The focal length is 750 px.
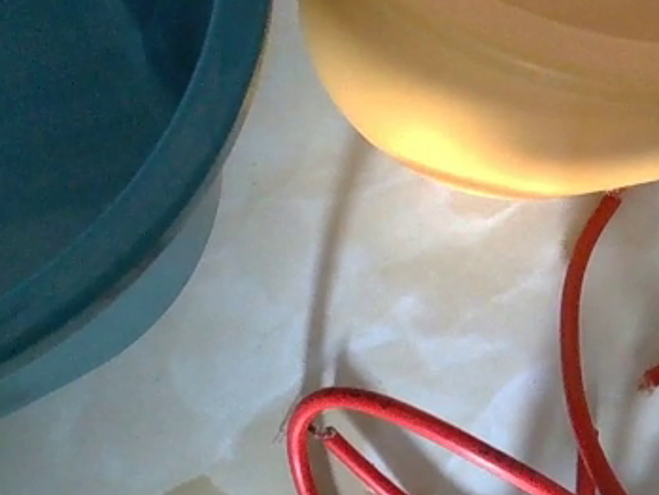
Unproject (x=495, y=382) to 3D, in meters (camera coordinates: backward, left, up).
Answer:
(-0.134, -0.030, -0.025)

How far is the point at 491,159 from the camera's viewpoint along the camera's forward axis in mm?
116

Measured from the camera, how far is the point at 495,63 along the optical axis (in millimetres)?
86

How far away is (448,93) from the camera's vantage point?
9.9cm

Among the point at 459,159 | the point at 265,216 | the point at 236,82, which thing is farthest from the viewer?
the point at 265,216

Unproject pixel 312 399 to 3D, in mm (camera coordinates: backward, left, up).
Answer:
(-130, 3, -27)

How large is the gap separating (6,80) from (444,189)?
8.6cm

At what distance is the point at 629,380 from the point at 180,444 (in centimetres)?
8.2

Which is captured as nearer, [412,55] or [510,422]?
[412,55]

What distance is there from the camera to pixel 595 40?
0.268 feet

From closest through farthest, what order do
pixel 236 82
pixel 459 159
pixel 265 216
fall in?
pixel 236 82
pixel 459 159
pixel 265 216

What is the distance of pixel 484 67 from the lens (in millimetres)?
88

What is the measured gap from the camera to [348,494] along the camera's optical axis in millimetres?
126

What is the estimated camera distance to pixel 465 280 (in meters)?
0.139

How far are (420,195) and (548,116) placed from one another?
1.91 inches

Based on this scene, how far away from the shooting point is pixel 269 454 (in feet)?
0.418

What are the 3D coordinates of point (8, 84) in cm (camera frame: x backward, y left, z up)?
(-14.3, 6.1, 3.1)

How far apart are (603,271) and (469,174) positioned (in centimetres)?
3.6

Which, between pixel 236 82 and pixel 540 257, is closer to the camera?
pixel 236 82

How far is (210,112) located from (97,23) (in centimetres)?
8.6

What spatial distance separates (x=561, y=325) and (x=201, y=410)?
67 millimetres

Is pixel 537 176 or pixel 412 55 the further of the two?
pixel 537 176

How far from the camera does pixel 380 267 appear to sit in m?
0.139
